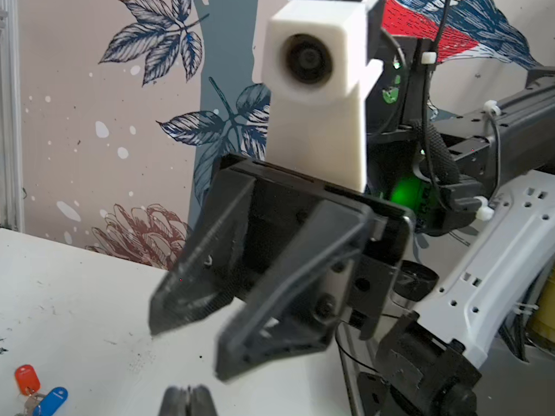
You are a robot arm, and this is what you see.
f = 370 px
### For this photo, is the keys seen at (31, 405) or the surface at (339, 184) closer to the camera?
the surface at (339, 184)

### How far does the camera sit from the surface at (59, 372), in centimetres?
43.0 centimetres

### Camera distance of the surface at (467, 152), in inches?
12.4 inches

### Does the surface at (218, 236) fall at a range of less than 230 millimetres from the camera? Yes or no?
yes

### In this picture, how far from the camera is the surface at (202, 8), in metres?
0.609 metres

